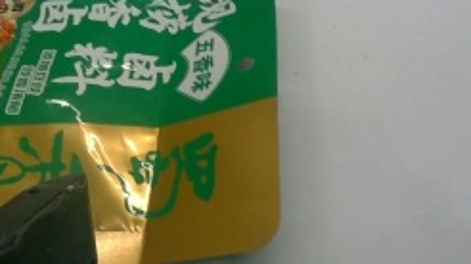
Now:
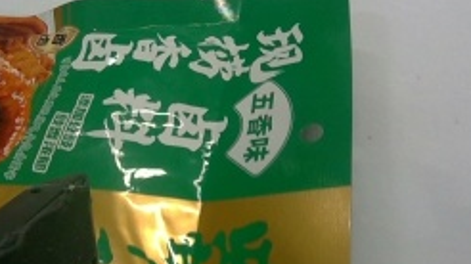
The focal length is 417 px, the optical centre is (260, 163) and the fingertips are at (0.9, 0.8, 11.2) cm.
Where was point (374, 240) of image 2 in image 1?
[301, 147]
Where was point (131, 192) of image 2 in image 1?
[97, 123]
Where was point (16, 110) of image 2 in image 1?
out of view
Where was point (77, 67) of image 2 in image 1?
[38, 29]
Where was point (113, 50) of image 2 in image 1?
[70, 13]
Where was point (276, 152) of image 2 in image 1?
[218, 81]
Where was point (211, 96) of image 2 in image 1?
[161, 46]
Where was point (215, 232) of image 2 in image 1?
[171, 147]
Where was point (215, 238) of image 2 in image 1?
[171, 151]
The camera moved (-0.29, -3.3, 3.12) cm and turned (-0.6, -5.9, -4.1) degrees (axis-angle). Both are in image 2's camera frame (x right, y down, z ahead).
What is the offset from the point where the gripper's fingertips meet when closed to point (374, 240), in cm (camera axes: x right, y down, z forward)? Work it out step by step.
Same point in image 1: (301, 147)
Lens distortion: small
Without the rotation = (301, 147) rotated by (0.6, 5.9, 4.1) degrees = (346, 147)
Disparity in y = 147 - 240 = -93 px
Pixels from centre = 147 - 163 = -16 px
Depth = (focal length · move down - pixels from centre · move ahead) / disparity = (417 · (-3.3) - (-16) · 3.12) / (-93) = (-1376.1 - (-49.92)) / (-93) = -1326.18 / (-93) = 14.3 cm
Right of the camera = (x - centre x) · depth / focal length = (374 - 260) · 14.3 / 417 = 3.9 cm
Down from the camera = (y - centre y) · depth / focal length = (240 - 163) · 14.3 / 417 = 2.6 cm
From the fingertips = (right, down, depth) - fingertips = (3.9, 2.6, 14.3) - (0.9, 0.8, 11.2) = (3.0, 1.8, 3.1) cm
Between the fingers? no
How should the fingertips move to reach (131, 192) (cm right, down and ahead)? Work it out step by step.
Same point in image 1: (97, 123)
Lens distortion: small
Without the rotation = (97, 123) rotated by (0.6, 5.9, 4.1) degrees = (148, 110)
Disparity in y = 110 - 192 = -82 px
Pixels from centre = 110 - 163 = -53 px
Depth = (focal length · move down - pixels from centre · move ahead) / disparity = (417 · (-3.3) - (-53) · 3.12) / (-82) = (-1376.1 - (-165.36)) / (-82) = -1210.74 / (-82) = 14.8 cm
Right of the camera = (x - centre x) · depth / focal length = (131 - 260) · 14.8 / 417 = -4.6 cm
Down from the camera = (y - centre y) · depth / focal length = (192 - 163) · 14.8 / 417 = 1.0 cm
From the fingertips = (right, down, depth) - fingertips = (-4.6, 1.0, 14.8) - (0.9, 0.8, 11.2) = (-5.5, 0.2, 3.6) cm
Between the fingers? no
